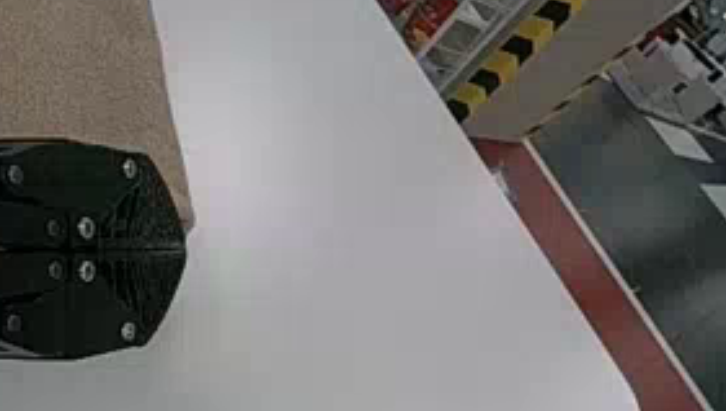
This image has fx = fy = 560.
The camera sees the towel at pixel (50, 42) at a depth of 12.6 in.
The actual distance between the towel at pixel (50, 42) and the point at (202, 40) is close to 5.9 in.
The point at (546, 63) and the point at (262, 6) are 88.2 in apart.
